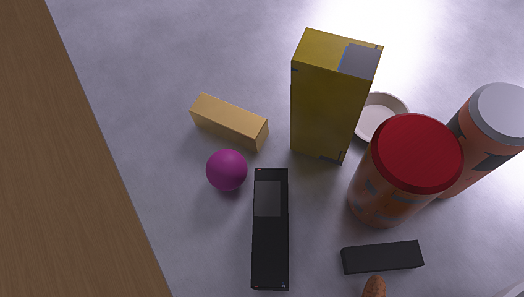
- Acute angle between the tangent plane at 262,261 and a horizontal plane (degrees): 0 deg
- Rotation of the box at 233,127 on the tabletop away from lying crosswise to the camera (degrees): 28 deg
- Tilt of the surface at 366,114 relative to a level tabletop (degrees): 0 deg
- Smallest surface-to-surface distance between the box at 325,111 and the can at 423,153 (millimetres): 18 mm
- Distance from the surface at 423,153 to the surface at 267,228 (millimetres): 143 mm
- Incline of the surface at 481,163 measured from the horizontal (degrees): 90 deg
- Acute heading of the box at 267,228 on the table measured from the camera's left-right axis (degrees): 89 deg
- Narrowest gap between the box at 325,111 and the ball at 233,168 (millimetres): 53 mm
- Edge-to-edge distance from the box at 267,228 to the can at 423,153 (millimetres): 62 mm
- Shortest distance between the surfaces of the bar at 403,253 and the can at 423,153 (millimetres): 16 mm
